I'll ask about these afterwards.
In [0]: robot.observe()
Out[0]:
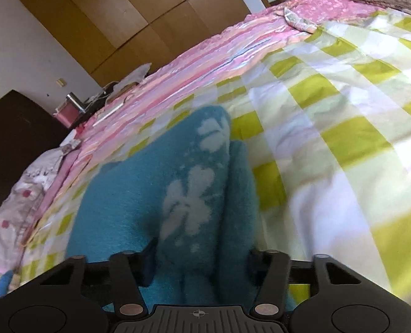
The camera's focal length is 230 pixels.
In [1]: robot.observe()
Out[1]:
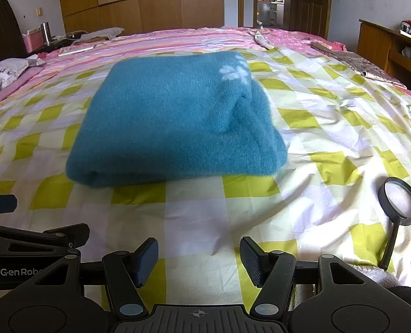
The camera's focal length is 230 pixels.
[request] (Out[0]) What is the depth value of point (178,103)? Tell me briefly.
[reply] It's about 515 millimetres away.
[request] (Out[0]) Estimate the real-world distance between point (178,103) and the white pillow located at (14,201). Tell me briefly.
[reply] 715 millimetres or so.
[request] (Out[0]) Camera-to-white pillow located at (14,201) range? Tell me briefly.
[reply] Estimated at 639 millimetres.
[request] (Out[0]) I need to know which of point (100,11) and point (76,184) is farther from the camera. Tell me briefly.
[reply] Point (100,11) is more distant.
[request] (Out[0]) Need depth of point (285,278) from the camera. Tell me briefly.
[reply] 70 millimetres, roughly.
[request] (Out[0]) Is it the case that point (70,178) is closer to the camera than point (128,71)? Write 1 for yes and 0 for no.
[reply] 1
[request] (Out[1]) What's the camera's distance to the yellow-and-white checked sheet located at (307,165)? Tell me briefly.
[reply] It's roughly 241 millimetres from the lens.
